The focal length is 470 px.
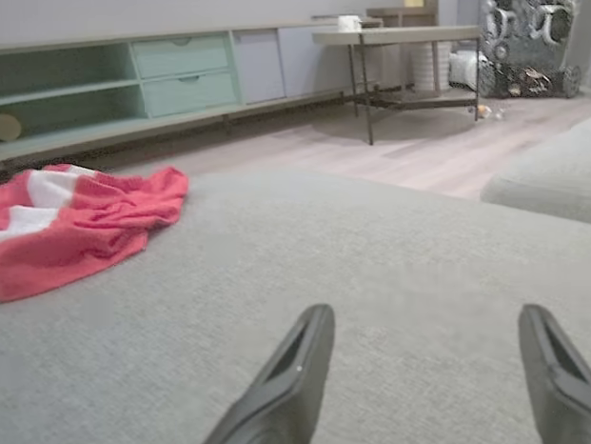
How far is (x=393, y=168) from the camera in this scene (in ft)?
6.027

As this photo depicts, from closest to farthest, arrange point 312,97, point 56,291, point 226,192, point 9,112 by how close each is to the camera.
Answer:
point 56,291 → point 226,192 → point 9,112 → point 312,97

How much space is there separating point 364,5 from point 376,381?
3.375 m

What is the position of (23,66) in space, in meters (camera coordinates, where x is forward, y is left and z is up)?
(2.094, 0.979, 0.565)

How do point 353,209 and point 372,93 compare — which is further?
point 372,93

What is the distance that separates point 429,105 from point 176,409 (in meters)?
2.469

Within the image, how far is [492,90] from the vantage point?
10.215ft

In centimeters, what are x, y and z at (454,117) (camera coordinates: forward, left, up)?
(257.4, -87.4, 59.1)

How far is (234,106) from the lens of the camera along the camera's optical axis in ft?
7.859

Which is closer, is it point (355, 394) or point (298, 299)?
point (355, 394)

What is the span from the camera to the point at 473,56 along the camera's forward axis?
329.3 cm

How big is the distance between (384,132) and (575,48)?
1.995 metres

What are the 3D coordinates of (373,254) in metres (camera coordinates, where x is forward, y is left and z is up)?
(0.303, -0.050, -0.021)

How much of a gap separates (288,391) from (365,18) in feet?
10.346

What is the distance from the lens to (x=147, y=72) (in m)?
2.133

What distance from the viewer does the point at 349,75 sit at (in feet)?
9.144

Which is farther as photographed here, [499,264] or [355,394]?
[499,264]

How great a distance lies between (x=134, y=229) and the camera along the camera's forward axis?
385mm

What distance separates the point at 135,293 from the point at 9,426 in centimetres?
10.1

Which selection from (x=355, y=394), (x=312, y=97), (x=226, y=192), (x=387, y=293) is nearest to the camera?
(x=355, y=394)

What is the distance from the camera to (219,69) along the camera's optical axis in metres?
2.316

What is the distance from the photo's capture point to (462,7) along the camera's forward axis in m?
3.835

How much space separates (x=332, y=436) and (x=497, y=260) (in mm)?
160
